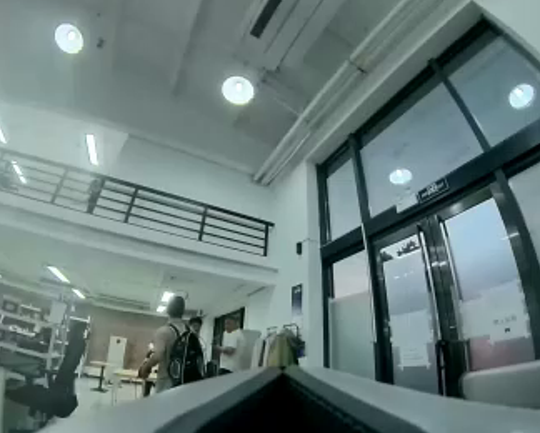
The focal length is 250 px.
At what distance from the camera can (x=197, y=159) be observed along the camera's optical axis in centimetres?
479.2

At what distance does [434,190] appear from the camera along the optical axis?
2173 millimetres

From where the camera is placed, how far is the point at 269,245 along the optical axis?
15.327 feet

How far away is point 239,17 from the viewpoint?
347.8 centimetres

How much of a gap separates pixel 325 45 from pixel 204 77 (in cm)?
224.2

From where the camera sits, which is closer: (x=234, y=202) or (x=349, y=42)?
(x=349, y=42)

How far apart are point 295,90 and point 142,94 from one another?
297.1 cm

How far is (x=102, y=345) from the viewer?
556.6 centimetres

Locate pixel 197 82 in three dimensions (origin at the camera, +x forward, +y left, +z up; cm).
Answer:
(447.2, 138.1, 258.1)

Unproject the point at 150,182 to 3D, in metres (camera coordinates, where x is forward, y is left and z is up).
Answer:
(4.106, 2.045, 0.611)

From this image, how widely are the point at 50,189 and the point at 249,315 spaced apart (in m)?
4.214

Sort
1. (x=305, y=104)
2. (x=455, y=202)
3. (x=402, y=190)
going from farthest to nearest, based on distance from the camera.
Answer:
(x=305, y=104) > (x=402, y=190) > (x=455, y=202)

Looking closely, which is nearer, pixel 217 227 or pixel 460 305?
pixel 460 305

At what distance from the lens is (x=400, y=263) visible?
2.372 metres

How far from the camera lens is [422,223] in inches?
89.27

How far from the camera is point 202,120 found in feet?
16.189

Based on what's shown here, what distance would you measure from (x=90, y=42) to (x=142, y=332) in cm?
695.8

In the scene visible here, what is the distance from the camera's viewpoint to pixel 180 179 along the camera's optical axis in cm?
441.3

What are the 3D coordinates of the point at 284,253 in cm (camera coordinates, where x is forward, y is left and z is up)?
(409.3, -23.3, -62.0)

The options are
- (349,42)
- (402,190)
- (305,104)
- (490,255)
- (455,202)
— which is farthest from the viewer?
(305,104)

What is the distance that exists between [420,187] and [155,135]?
4327 mm

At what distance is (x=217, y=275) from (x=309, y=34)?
378.8cm
